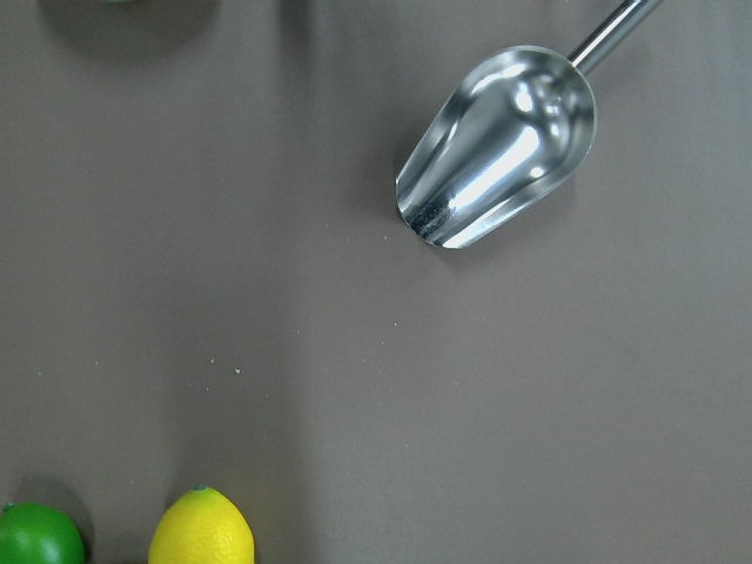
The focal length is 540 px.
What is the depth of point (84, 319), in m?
0.390
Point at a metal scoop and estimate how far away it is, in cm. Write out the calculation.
Pixel: (512, 132)
Edges: (484, 62), (580, 159)
Apparent span = √((580 - 484)² + (159 - 62)²) = 136 px
True span ≈ 9.3 cm
Distance = focal length · true span / apparent span = 540 · 9.3 / 136 = 36.9 cm
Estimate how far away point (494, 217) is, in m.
0.380
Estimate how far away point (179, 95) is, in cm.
40.1
